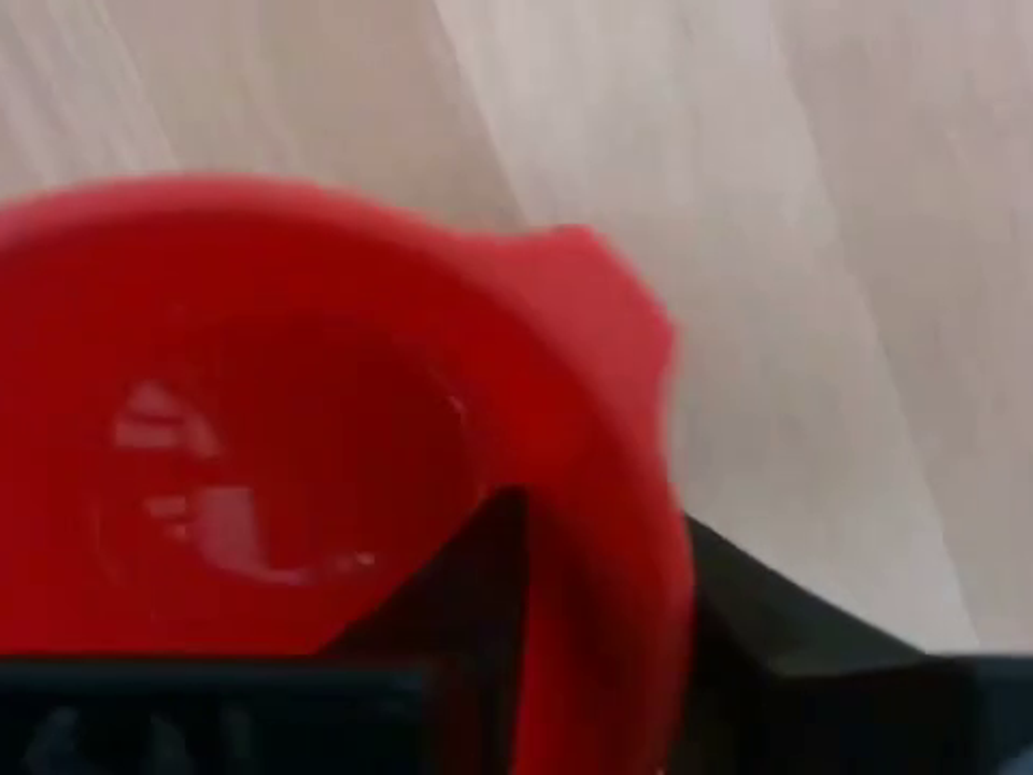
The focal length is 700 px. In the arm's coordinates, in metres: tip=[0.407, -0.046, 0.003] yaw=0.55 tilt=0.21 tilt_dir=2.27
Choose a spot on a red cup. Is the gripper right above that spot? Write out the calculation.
Red cup: pixel (153, 354)
Spot straight below the gripper: (563, 512)
Error right in the picture ≈ -0.063 m
Error up in the picture ≈ 0.025 m
Picture right, in the arm's axes = (cos(yaw), sin(yaw)) = (cos(0.55), sin(0.55)) = (0.853, 0.523)
Picture up, in the arm's axes = (-sin(yaw), cos(yaw)) = (-0.523, 0.853)
Move = error right * picture right + error up * picture up = -0.063 * (0.853, 0.523) + 0.025 * (-0.523, 0.853) = (-0.067, -0.012) m
Goal = tip + move = (0.407, -0.046) + (-0.067, -0.012) = (0.340, -0.058) m
Length of the move = sqrt((-0.067)^2 + (-0.012)^2) = 0.068 m
Lined up (within 0.02 m)? 0.068 >= 0.02, so no
